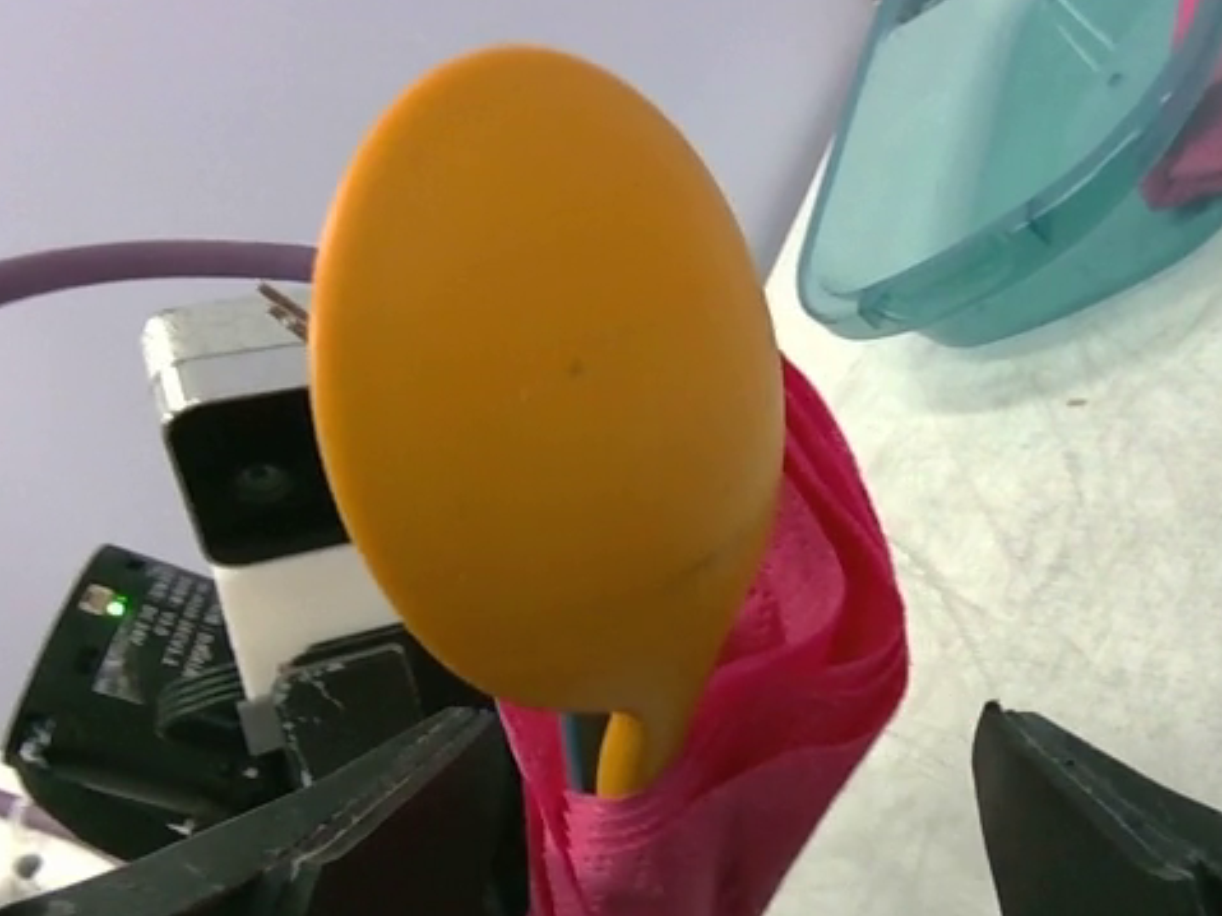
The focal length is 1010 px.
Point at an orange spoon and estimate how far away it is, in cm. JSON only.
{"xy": [549, 391], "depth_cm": 6.3}
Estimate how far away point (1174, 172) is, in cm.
39.6
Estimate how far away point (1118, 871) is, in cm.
9.4
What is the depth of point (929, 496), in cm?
51.4
